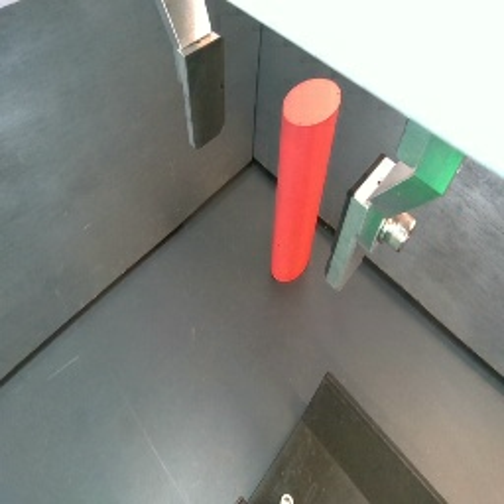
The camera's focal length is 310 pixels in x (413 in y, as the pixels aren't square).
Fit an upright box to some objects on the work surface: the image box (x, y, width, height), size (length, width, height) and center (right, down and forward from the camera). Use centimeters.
- red cylinder: [272, 79, 69, 203], [4.6, 3.8, 15.1], [4.3, -3.6, 28.5] cm

